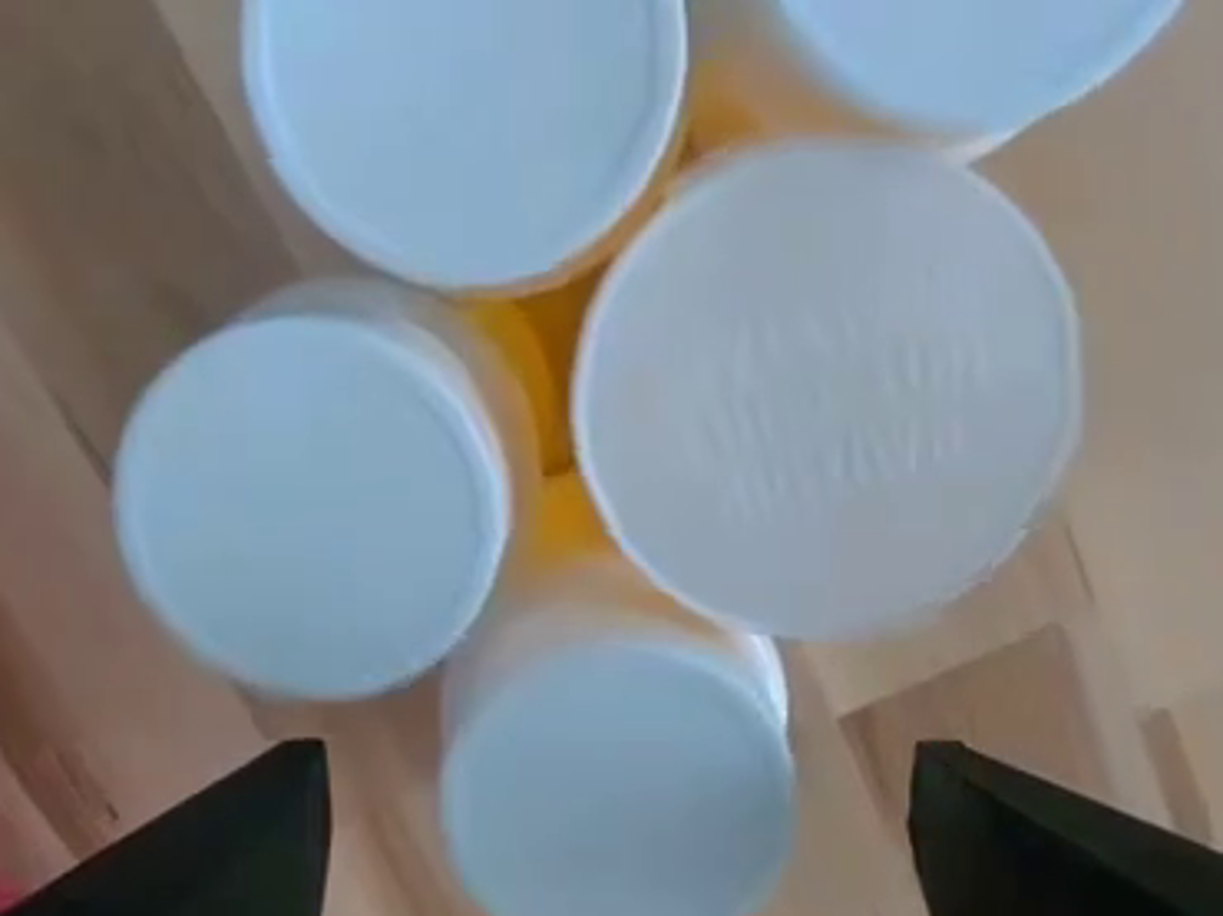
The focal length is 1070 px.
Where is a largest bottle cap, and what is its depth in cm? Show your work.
Location: (828, 385)
Endpoints: (573, 390), (1082, 390)
Size in pixels = 1082 - 573 = 509 px
Actual size ≈ 4.5 cm
Depth = focal length * actual size / size in pixels = 1070 * 4.5 / 509 = 9.5 cm
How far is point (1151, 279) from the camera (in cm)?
15.2
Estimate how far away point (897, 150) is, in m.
0.088
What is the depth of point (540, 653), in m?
0.100
